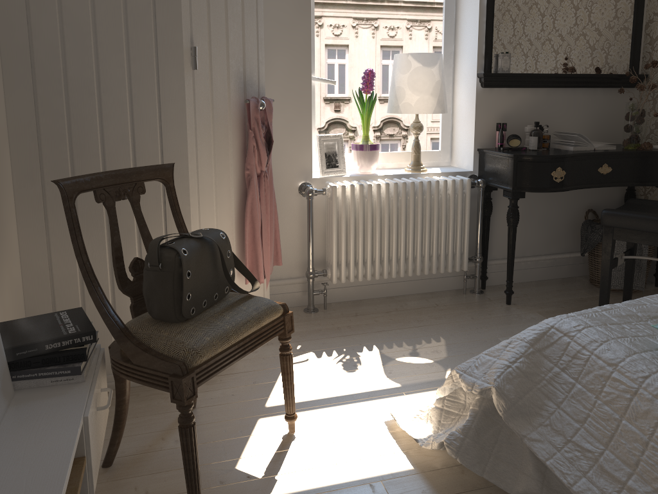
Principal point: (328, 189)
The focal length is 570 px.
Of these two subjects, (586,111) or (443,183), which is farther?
(586,111)

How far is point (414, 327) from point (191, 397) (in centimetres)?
154

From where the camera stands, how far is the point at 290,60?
286 cm

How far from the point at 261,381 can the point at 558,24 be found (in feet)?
8.30

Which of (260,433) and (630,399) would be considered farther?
(260,433)

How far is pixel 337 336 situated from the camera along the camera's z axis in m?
2.69

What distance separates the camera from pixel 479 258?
321 cm

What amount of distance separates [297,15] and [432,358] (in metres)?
1.75

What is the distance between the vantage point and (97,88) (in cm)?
204

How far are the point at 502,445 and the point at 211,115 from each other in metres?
1.55

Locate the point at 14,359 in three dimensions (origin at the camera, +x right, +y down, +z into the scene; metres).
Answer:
(-0.73, 0.39, 1.32)

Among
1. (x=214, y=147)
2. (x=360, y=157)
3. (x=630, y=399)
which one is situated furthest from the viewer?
(x=360, y=157)

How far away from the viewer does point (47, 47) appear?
1.97 meters

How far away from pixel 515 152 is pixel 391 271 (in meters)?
0.92

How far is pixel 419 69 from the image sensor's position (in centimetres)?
301

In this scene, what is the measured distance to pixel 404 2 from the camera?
324 centimetres

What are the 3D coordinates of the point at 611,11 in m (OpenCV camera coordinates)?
(1.66, -1.05, 3.33)

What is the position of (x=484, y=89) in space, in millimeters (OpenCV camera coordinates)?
(872, -562, 3187)

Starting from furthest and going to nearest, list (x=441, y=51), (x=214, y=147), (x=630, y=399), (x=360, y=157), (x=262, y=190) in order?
(x=441, y=51), (x=360, y=157), (x=262, y=190), (x=214, y=147), (x=630, y=399)

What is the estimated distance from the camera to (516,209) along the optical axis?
2985mm

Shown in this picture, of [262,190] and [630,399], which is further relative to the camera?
[262,190]

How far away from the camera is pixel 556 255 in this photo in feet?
11.4

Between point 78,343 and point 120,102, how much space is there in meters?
0.98
